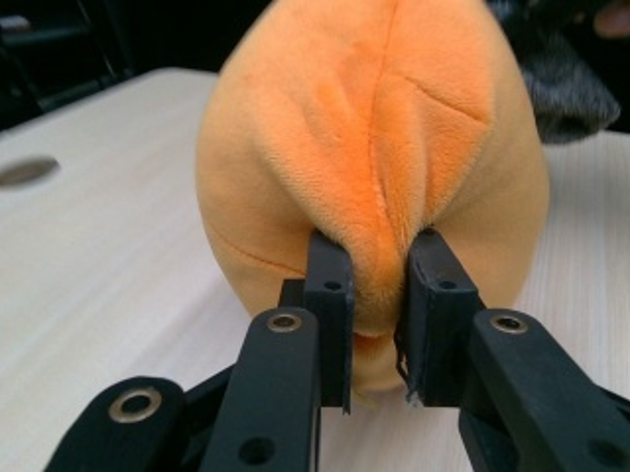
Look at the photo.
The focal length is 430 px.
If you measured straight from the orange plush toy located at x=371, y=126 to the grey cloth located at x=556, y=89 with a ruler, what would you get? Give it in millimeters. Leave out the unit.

182

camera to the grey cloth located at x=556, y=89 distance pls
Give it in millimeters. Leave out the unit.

219

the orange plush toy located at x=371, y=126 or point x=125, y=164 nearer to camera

orange plush toy located at x=371, y=126

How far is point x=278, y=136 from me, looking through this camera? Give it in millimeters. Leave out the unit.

89

